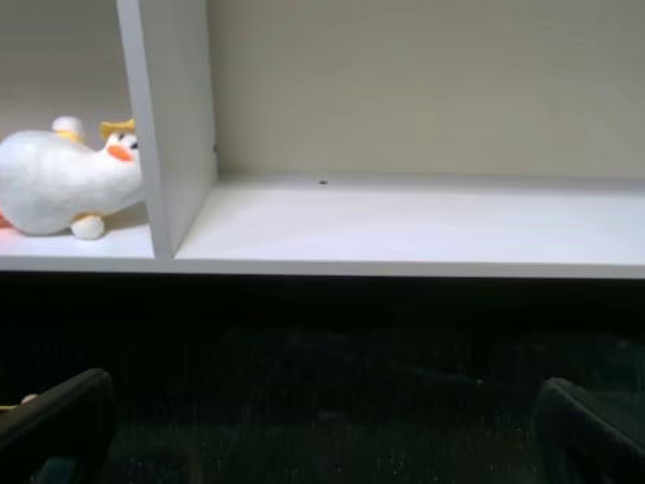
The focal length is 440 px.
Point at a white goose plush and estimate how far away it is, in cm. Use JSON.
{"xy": [63, 183], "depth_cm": 32.2}
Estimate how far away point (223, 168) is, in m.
0.482
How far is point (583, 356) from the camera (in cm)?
37.1
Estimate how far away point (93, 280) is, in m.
0.466
